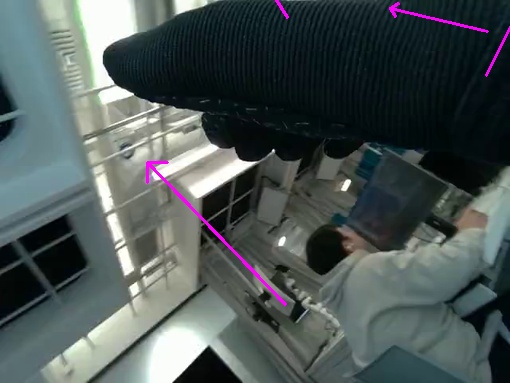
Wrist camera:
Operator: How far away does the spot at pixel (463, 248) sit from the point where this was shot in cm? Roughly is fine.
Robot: 99 centimeters
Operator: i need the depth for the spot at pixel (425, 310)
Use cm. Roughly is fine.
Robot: 105 centimeters
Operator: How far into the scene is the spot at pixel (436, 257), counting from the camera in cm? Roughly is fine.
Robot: 99 centimeters
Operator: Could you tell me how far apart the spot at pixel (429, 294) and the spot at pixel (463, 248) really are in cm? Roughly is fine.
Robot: 18 centimeters
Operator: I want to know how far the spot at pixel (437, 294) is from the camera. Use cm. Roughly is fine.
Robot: 100 centimeters
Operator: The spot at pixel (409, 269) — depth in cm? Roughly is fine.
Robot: 102 centimeters
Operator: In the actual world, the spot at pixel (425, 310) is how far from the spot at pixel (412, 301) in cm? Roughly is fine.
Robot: 7 centimeters
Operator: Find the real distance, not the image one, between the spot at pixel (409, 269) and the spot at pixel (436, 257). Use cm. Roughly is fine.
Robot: 9 centimeters
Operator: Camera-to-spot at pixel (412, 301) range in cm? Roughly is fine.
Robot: 102 centimeters
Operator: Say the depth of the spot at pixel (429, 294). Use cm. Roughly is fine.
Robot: 100 centimeters
